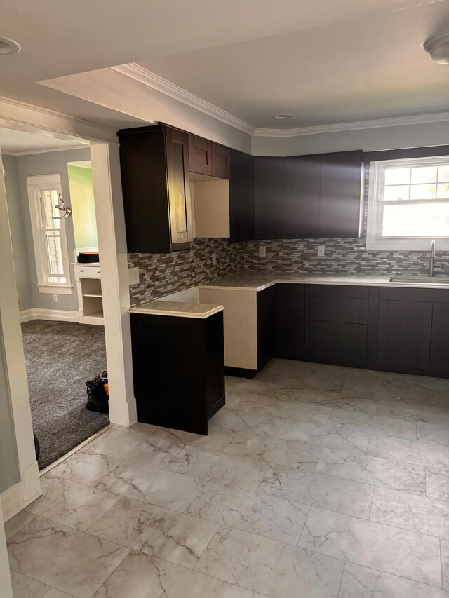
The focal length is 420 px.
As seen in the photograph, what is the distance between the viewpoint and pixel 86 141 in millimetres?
2775

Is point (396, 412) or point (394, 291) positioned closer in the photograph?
point (396, 412)

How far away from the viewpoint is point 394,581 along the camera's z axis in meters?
1.78

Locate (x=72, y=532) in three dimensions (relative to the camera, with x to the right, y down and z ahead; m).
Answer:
(-0.76, 1.17, 2.13)

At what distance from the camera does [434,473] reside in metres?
2.54

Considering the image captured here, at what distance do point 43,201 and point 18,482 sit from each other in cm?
499

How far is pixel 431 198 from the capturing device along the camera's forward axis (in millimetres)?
4289

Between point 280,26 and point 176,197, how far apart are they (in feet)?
5.49

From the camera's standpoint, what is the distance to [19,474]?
2314mm

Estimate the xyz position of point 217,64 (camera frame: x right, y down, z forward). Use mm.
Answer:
(-45, -1435, 2584)

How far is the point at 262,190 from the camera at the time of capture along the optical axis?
457 centimetres

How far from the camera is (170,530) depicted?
2.12 meters

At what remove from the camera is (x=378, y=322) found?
406cm

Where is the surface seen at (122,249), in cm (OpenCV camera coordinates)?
(-73, -35, 301)

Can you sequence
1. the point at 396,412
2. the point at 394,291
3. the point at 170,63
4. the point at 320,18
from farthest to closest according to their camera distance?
1. the point at 394,291
2. the point at 396,412
3. the point at 170,63
4. the point at 320,18

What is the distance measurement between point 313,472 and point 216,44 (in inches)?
90.6

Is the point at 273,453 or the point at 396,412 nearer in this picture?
the point at 273,453

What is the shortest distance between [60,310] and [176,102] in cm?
432

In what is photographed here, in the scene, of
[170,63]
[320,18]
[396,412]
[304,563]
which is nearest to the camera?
[320,18]

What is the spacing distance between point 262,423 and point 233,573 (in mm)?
1377

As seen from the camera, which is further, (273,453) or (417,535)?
(273,453)

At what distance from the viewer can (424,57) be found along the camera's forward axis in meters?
2.57

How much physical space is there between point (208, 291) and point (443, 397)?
2.27 meters
